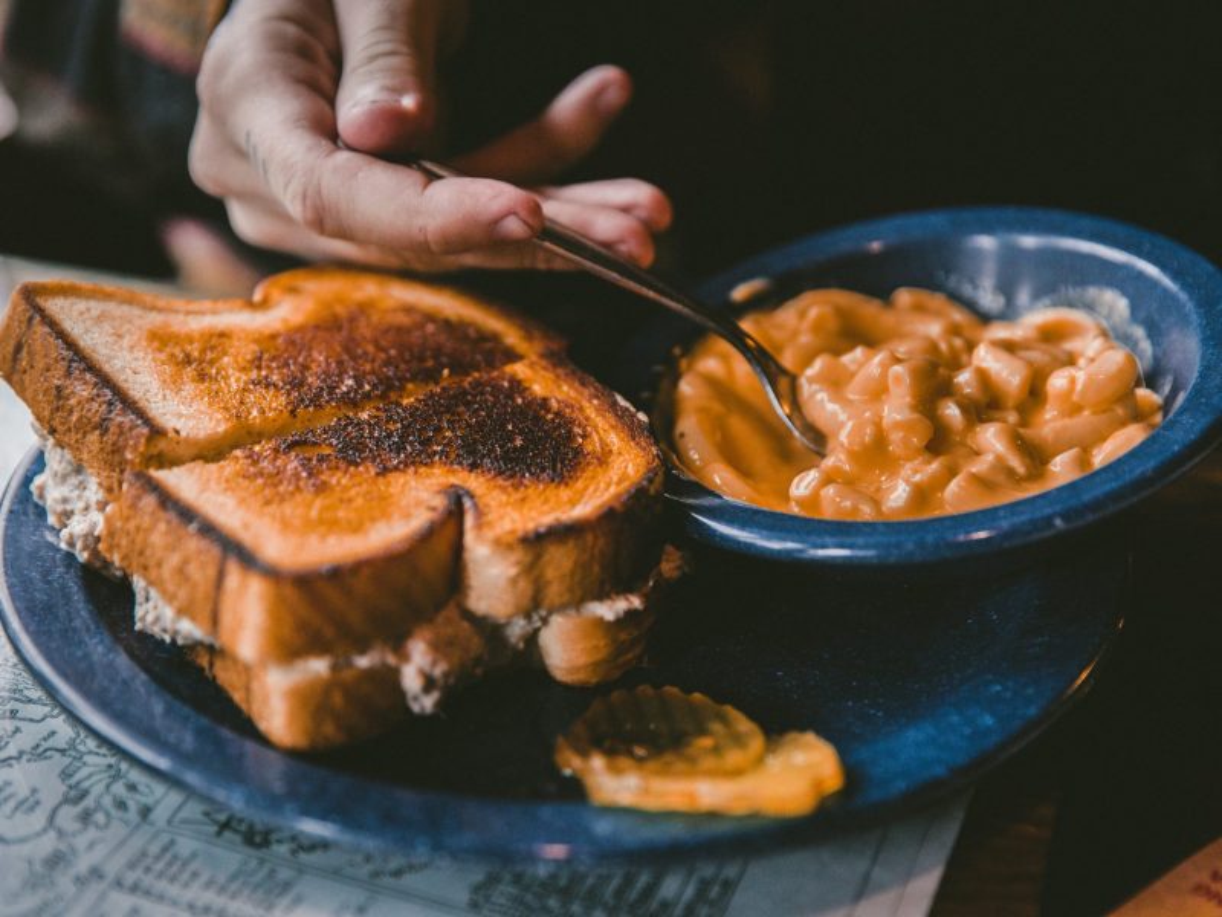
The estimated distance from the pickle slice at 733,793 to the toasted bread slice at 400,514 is 8.3 centimetres.
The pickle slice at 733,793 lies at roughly 28.0 centimetres from the camera.
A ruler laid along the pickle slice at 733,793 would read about 4.2 centimetres.
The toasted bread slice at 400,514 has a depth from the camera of 31.8 centimetres.
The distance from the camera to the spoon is 37.5 centimetres.
